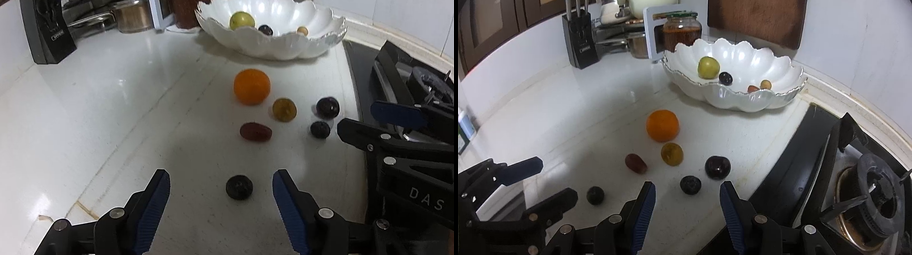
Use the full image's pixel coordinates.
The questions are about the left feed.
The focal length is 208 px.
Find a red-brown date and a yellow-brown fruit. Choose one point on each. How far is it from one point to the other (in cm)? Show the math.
Red-brown date: pixel (256, 132), depth: about 20.3 cm
Yellow-brown fruit: pixel (284, 110), depth: about 21.6 cm
Difference across the image: about 4.0 cm
Depth difference = 21.6 - 20.3 = 1.3 cm
Straight-line distance = sqrt(difference across the image^2 + depth difference^2) = sqrt(4.0^2 + 1.3^2) = 4.2 cm
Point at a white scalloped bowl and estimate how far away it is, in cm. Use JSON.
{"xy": [291, 44], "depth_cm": 25.9}
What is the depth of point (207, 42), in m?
0.39
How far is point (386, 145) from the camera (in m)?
0.09
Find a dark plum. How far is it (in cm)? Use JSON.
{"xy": [327, 107], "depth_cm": 21.7}
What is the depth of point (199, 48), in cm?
37.2
